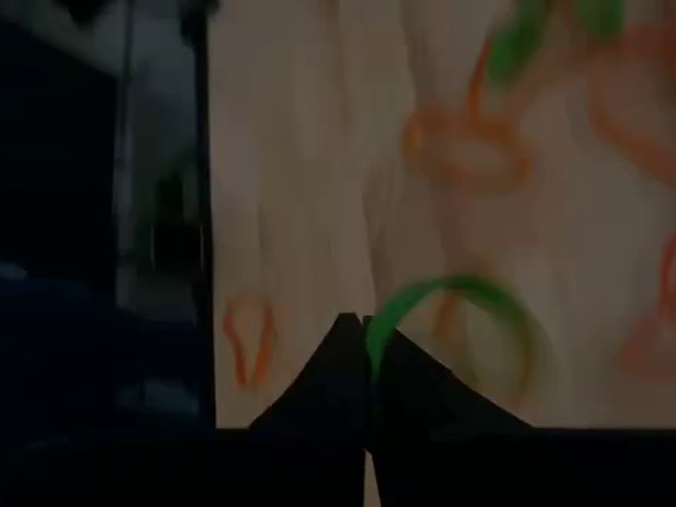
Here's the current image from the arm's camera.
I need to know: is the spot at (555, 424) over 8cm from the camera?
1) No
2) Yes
2) Yes
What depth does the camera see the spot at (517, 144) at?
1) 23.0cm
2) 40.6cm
1) 23.0cm
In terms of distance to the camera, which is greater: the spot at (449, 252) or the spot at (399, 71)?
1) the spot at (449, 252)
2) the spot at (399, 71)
2) the spot at (399, 71)
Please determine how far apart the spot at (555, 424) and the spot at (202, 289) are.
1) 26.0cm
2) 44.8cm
1) 26.0cm
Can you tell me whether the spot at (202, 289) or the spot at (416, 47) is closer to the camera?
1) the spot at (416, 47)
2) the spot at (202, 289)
1) the spot at (416, 47)
